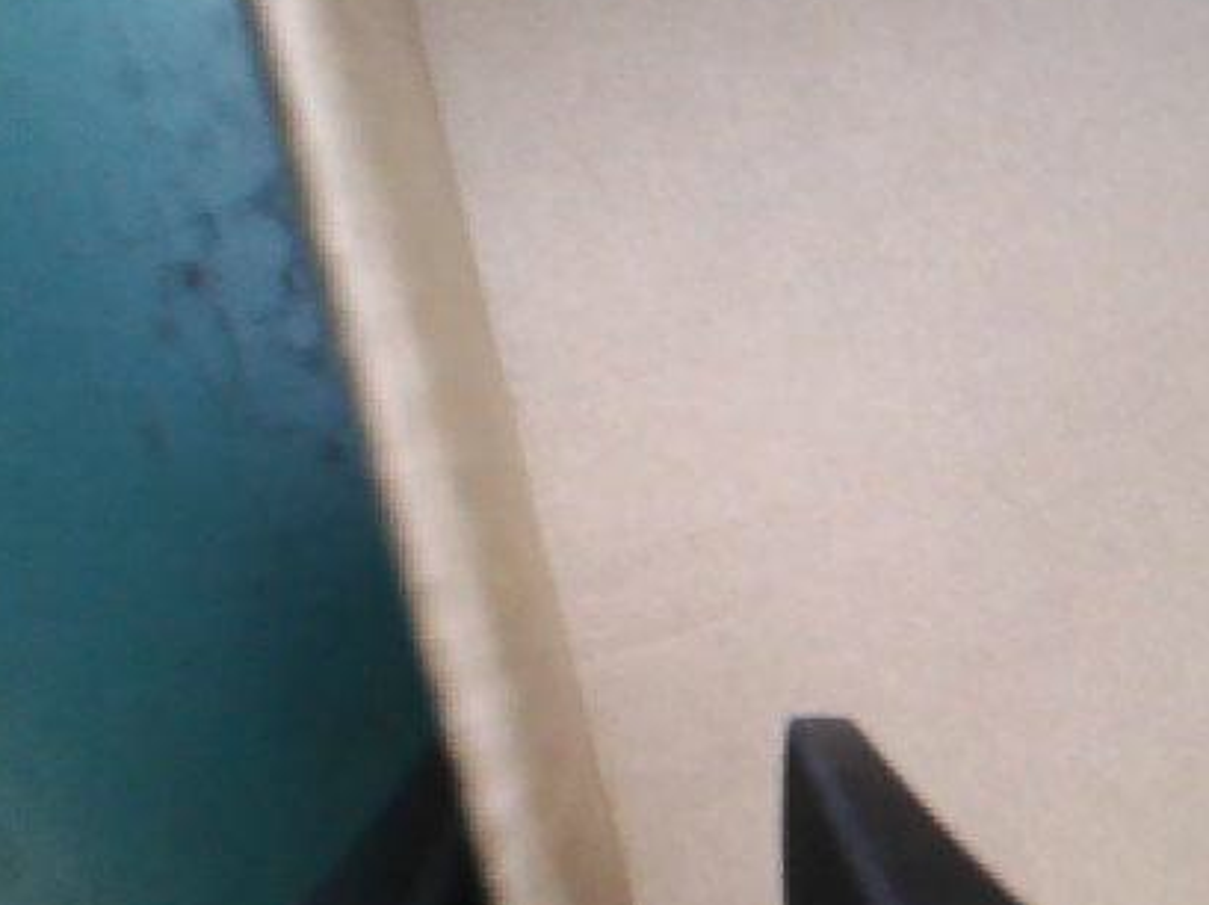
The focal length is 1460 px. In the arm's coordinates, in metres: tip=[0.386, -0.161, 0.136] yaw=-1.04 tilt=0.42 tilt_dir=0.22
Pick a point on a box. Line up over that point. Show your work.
Box: pixel (959, 279)
Where the gripper would land: (598, 746)
Error right in the image ≈ 0.043 m
Error up in the image ≈ 0.052 m
Image right, in the arm's axes = (cos(yaw), sin(yaw)) = (cos(-1.04), sin(-1.04)) = (0.506, -0.862)
Image up, in the arm's axes = (-sin(yaw), cos(yaw)) = (0.862, 0.506)
Move = error right · image right + error up · image up = 0.043 · (0.506, -0.862) + 0.052 · (0.862, 0.506) = (0.067, -0.011) m
Goal = tip + move = (0.386, -0.161) + (0.067, -0.011) = (0.453, -0.172) m
Distance to move = √(0.067² + (-0.011)²) = 0.068 m
Already lined up (within 0.02 m)? 0.068 ≥ 0.02, so no
